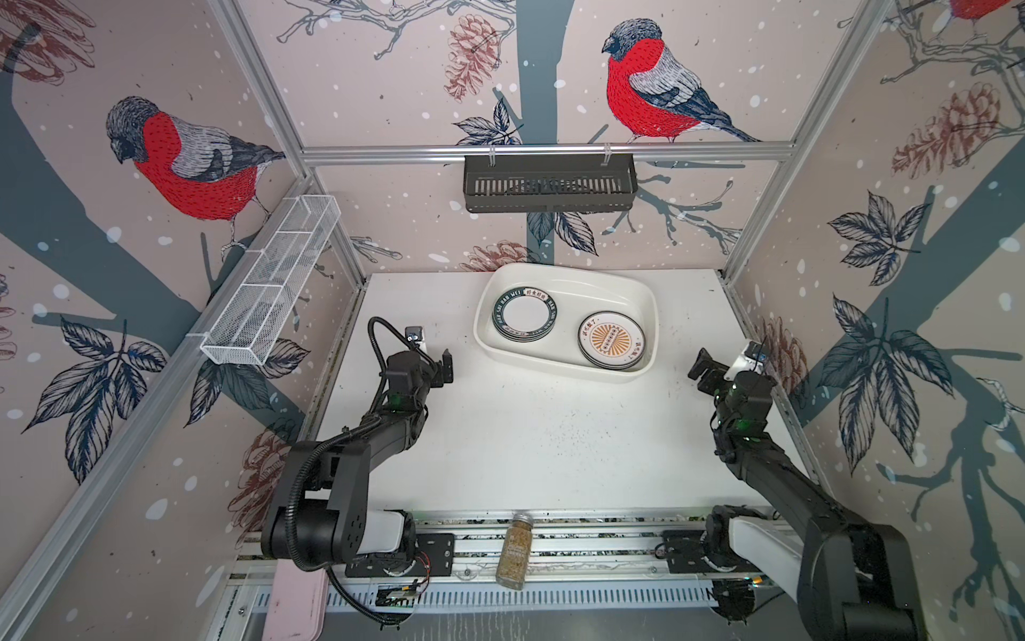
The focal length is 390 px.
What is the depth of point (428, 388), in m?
0.802
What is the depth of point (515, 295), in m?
1.146
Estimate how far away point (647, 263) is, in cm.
125.6
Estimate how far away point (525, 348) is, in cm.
104.9
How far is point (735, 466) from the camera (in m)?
0.640
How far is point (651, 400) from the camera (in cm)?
95.9
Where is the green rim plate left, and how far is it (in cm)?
(525, 313), 110.6 cm
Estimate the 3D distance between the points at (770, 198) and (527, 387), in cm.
81.4
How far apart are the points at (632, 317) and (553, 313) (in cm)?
22.6
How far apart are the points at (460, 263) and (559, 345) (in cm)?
43.3
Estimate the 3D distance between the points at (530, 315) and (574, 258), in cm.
26.4
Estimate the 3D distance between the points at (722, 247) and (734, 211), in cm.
14.0
